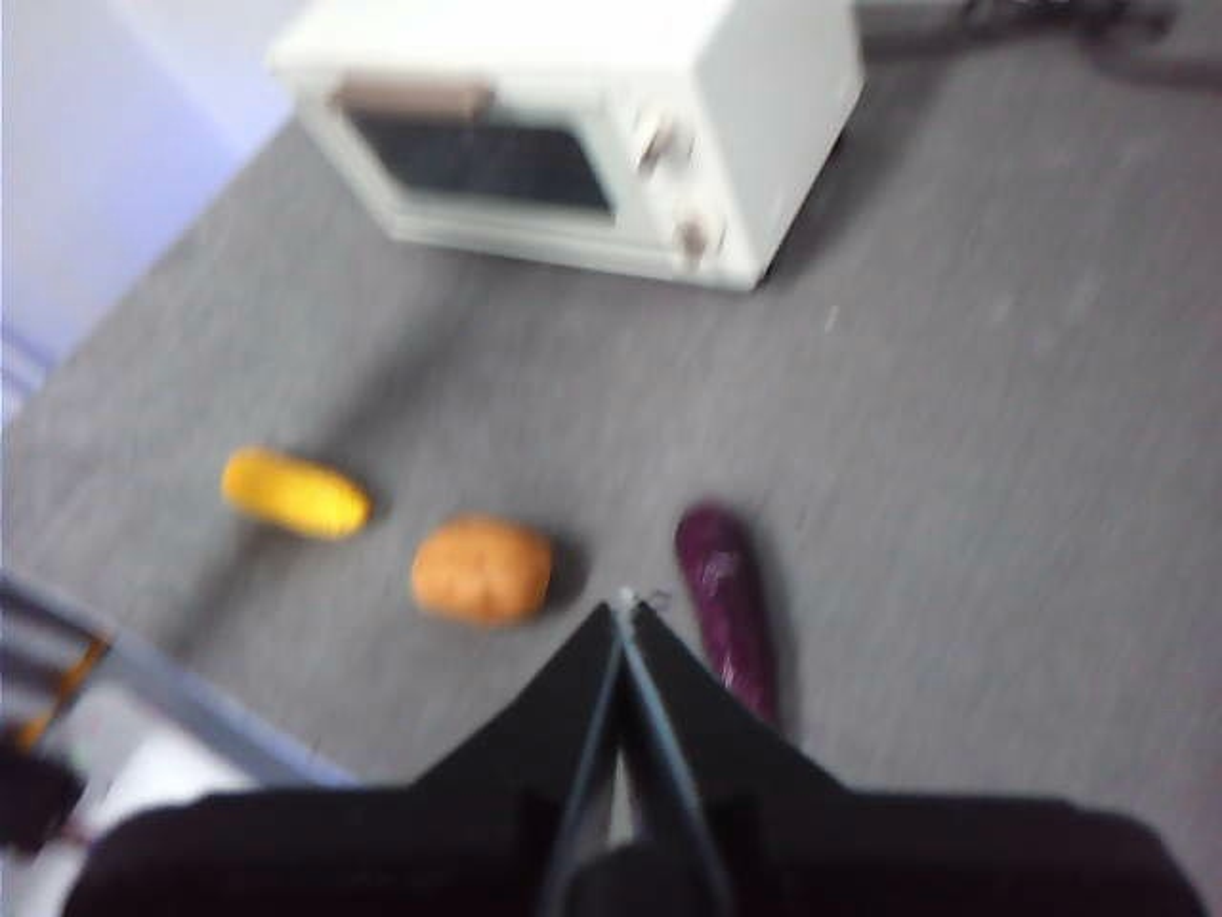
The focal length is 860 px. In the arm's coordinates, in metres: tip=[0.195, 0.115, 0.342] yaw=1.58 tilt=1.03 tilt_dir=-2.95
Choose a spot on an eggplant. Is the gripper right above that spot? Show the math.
Eggplant: pixel (730, 608)
Spot straight below the gripper: below the picture
Gap right in the picture: about -0.028 m
Gap up in the picture: about 0.148 m
Picture right, in the arm's axes = (cos(yaw), sin(yaw)) = (cos(1.58), sin(1.58)) = (-0.009, 1.000)
Picture up, in the arm's axes = (-sin(yaw), cos(yaw)) = (-1.000, -0.009)
Move = gap right * picture right + gap up * picture up = -0.028 * (-0.009, 1.000) + 0.148 * (-1.000, -0.009) = (-0.148, -0.029) m
New position = tip + move = (0.195, 0.115) + (-0.148, -0.029) = (0.047, 0.086) m
Distance to move = sqrt((-0.148)^2 + (-0.029)^2) = 0.151 m
Lined up (within 0.02 m)? 0.151 >= 0.02, so no
